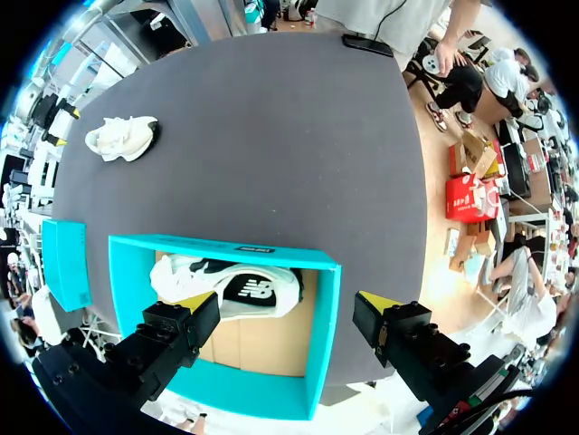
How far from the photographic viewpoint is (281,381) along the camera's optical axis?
306 mm

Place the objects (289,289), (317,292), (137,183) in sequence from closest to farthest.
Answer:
(289,289), (317,292), (137,183)

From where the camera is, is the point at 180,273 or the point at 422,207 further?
the point at 422,207

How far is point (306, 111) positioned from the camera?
358 mm

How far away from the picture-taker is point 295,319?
33.5cm

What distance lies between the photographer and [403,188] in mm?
342

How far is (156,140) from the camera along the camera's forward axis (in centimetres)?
37.4

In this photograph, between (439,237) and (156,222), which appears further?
(439,237)

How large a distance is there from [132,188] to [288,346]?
529mm

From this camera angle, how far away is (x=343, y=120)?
354 millimetres

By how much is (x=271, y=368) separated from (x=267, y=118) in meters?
0.54

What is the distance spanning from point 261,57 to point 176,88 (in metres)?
0.26

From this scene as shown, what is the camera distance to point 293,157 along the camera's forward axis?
1.162 ft

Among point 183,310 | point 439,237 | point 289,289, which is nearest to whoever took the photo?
point 183,310

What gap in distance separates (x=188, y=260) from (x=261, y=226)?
14.6cm

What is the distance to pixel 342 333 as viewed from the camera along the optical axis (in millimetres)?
333

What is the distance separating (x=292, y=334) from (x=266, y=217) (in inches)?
9.37

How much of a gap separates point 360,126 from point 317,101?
109 millimetres

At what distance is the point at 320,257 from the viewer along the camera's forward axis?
0.830ft

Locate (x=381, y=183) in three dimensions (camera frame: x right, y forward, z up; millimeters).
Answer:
(186, 345, 76)

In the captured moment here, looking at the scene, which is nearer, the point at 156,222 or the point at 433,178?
the point at 156,222

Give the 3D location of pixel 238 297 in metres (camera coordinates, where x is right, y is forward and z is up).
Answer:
(-0.080, 0.287, -0.123)

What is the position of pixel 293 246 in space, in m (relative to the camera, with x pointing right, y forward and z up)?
(0.010, 0.346, -0.044)
